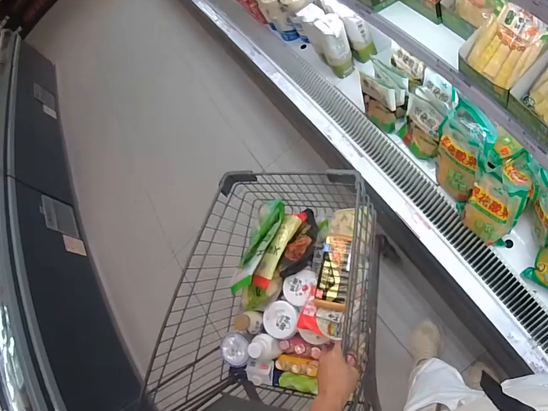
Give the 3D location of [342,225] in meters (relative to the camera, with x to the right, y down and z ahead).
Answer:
(0.174, 0.050, 0.970)

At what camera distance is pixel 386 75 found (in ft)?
3.250

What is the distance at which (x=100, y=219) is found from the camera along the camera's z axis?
2.352 meters

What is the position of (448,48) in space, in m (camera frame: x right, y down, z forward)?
(0.352, -0.352, 0.726)

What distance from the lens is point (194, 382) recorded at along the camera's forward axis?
3.073 ft

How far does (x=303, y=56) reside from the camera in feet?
4.336

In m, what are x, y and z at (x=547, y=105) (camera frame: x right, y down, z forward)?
(0.475, -0.200, 0.554)

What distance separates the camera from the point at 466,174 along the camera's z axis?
33.95 inches

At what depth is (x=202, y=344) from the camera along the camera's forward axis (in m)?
0.965

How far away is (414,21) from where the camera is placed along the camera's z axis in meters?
0.791

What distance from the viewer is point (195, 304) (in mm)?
921

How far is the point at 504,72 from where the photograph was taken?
23.38 inches
